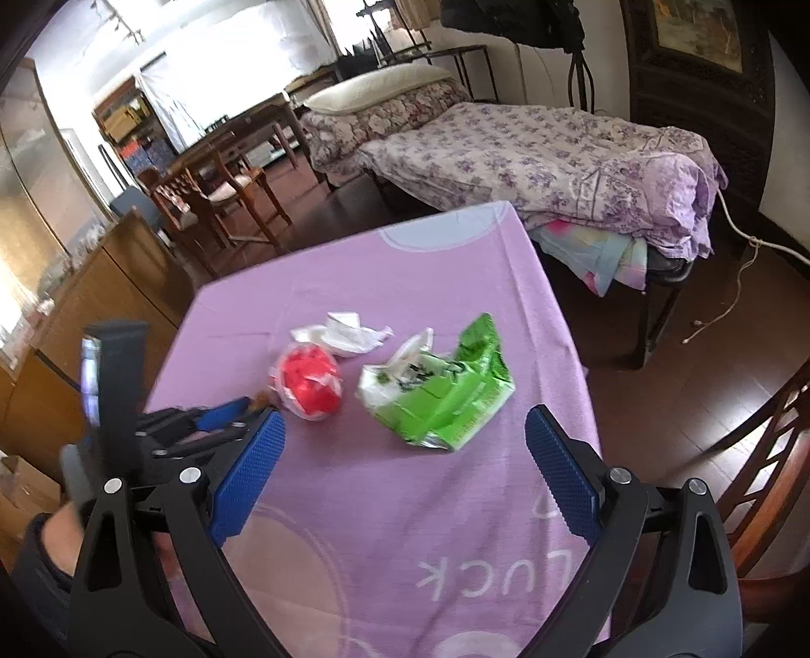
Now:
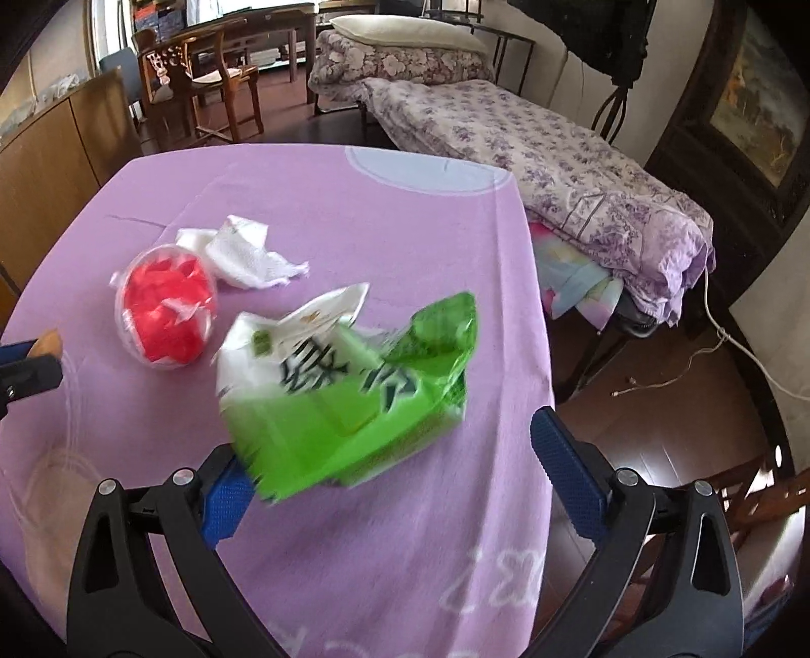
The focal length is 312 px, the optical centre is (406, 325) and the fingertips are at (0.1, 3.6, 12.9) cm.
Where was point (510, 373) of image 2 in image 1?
[540, 351]
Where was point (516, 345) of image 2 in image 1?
[540, 332]
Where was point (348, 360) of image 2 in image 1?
[432, 369]
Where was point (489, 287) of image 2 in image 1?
[513, 301]
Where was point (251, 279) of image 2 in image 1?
[358, 348]
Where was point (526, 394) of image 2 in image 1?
[555, 361]
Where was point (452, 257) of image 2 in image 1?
[483, 290]
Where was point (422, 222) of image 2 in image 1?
[453, 272]
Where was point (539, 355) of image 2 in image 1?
[558, 333]
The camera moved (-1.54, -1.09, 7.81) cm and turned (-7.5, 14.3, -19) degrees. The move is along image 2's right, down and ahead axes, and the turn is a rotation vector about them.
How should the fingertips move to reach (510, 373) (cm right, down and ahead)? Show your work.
In image 1: (540, 351)
Lens distortion: too large to triangulate
Depth ≈ 14.3 cm
Right of the camera ≈ 5.0 cm
Down from the camera ≈ 2.3 cm
From the fingertips = (right, down, depth) − fingertips = (5.0, 2.3, 14.3) − (0.1, 3.6, 12.9) = (4.9, -1.3, 1.4) cm
Is that point where the fingertips would close? no
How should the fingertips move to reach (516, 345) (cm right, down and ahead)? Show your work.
In image 1: (540, 332)
Lens distortion: too large to triangulate
Depth ≈ 15.2 cm
Right of the camera ≈ 5.6 cm
Down from the camera ≈ 1.1 cm
From the fingertips = (right, down, depth) − fingertips = (5.6, 1.1, 15.2) − (0.1, 3.6, 12.9) = (5.5, -2.5, 2.3) cm
Is that point where the fingertips would close? no
